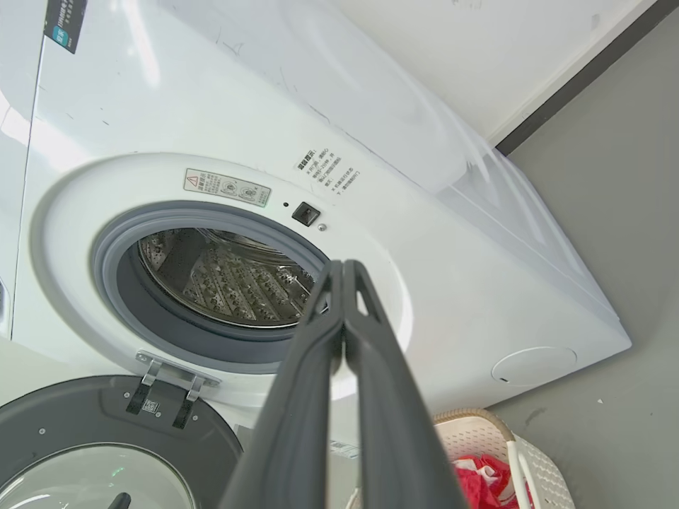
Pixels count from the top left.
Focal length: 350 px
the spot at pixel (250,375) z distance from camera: 60 centimeters
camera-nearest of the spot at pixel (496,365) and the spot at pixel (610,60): the spot at pixel (496,365)
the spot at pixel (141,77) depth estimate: 26 centimeters
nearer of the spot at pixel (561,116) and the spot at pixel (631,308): the spot at pixel (631,308)
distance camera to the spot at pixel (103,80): 26 centimeters
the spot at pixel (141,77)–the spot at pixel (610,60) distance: 94 centimeters
